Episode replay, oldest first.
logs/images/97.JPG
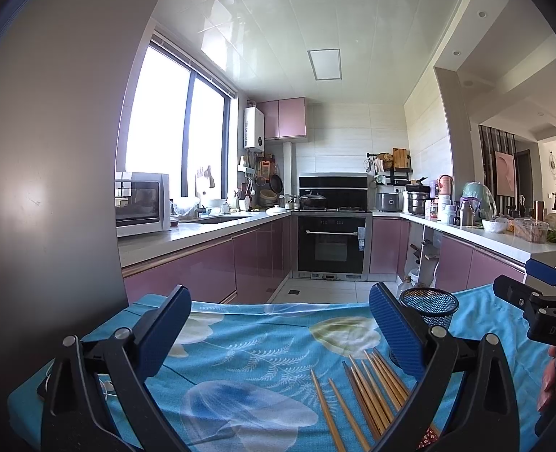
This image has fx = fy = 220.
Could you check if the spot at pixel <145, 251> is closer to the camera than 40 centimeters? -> no
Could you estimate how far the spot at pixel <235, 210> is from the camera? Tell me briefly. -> Approximately 241.5 centimeters.
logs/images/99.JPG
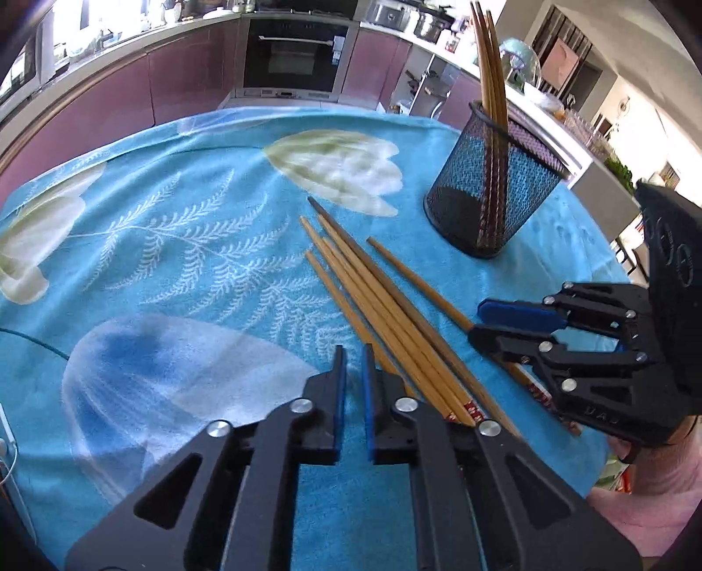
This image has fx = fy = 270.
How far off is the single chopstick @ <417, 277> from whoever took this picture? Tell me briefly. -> Somewhere near 16.9 centimeters.
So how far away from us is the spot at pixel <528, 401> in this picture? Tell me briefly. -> 14.2 centimeters.
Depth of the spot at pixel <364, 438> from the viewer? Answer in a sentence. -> It's 11.3 centimeters away.
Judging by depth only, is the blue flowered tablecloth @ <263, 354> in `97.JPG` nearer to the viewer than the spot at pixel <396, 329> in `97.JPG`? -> no
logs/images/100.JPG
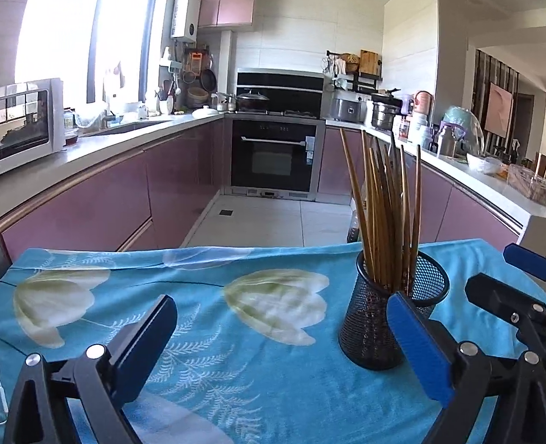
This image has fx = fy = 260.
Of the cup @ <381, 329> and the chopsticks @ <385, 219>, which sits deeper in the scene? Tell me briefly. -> Looks like the chopsticks.
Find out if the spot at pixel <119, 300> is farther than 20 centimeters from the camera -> yes
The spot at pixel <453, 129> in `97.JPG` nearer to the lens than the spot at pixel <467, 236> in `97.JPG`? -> no
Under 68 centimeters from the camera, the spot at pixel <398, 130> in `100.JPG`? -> no
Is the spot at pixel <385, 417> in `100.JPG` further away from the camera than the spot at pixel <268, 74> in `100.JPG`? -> no
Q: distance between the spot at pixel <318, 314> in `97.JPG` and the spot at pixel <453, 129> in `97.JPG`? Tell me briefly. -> Straight line: 197.4 centimeters.
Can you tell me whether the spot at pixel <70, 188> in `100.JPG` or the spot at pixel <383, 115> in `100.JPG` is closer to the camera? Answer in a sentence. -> The spot at pixel <70, 188> in `100.JPG` is the nearer one.
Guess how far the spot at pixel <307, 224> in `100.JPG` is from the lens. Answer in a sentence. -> The depth is 211.0 centimeters.
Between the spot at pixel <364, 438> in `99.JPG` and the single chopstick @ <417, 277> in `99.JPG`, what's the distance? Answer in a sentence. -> I'd say 10.2 centimeters.
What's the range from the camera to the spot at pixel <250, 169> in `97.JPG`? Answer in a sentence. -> The camera is 257.6 centimeters from the spot at pixel <250, 169> in `97.JPG`.
